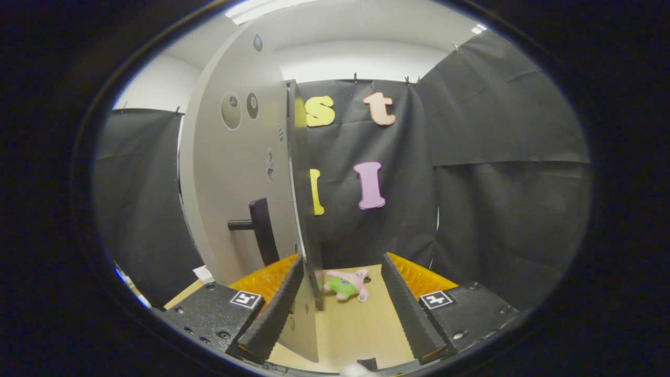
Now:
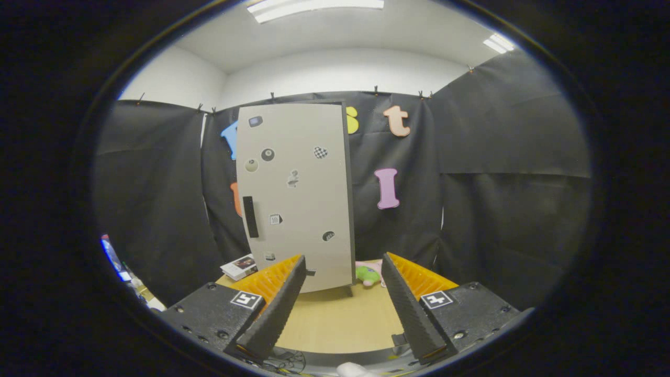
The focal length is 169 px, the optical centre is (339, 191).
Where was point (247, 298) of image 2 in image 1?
on the gripper
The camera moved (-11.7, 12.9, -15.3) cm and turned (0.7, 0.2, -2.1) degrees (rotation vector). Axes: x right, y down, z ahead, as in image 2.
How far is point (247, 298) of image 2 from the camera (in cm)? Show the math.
In image 1: it moves with the camera, so can't triangulate
Estimated depth ≈ 6.3 cm
